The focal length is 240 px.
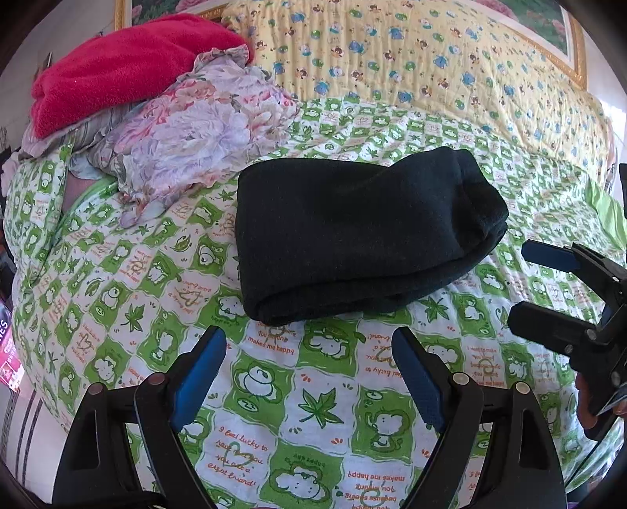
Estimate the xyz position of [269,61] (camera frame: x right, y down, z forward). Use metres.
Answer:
(-0.096, -0.489, 0.432)

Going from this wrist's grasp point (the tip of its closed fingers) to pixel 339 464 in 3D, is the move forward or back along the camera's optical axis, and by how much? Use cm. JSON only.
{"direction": "back", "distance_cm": 3.4}

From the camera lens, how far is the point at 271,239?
0.479ft

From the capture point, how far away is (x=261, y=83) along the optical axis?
411mm

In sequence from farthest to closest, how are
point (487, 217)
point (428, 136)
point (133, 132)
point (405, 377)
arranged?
point (428, 136)
point (133, 132)
point (487, 217)
point (405, 377)

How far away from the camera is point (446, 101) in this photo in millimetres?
421

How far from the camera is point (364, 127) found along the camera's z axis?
0.441 meters

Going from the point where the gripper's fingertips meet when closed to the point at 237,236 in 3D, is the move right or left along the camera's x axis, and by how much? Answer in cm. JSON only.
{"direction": "left", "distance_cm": 4.9}

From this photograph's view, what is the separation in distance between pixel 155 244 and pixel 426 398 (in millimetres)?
258

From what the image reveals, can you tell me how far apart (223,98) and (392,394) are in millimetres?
505

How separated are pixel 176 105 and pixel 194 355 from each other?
42.5 centimetres

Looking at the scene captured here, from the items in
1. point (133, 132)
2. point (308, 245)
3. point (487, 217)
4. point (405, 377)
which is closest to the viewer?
point (405, 377)

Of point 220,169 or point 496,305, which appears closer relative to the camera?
point 496,305

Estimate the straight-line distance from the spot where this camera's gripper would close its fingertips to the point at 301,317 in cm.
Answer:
1.3

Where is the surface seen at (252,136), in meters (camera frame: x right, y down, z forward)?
(-0.106, -0.235, 0.399)

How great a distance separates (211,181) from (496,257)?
374 millimetres

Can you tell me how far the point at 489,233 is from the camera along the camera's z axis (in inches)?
6.64

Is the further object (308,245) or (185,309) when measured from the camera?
(185,309)

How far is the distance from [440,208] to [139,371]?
260 mm

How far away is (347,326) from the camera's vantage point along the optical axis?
0.547 feet

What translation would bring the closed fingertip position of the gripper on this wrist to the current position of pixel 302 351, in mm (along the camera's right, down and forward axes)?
(-4, 24, 21)

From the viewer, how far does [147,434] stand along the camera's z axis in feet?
0.133

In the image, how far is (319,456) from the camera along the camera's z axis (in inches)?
3.95

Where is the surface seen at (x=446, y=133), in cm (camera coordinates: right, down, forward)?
(30.1, -28.1, 41.0)

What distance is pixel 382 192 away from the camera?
6.53 inches

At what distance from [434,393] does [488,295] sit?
0.173 m

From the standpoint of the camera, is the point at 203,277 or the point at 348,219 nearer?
the point at 348,219
